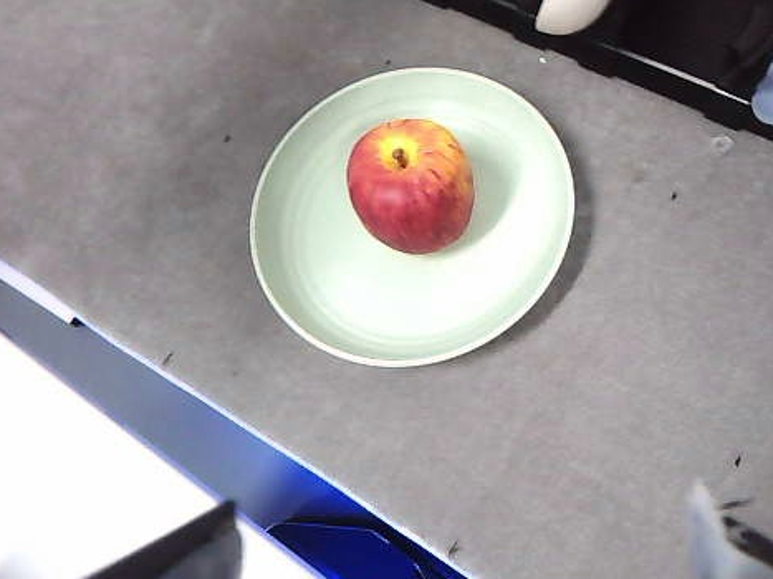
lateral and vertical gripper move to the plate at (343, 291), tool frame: Left by 7.8 cm and down by 4.5 cm.
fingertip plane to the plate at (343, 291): 33.5 cm.
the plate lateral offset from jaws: Left by 7.8 cm.
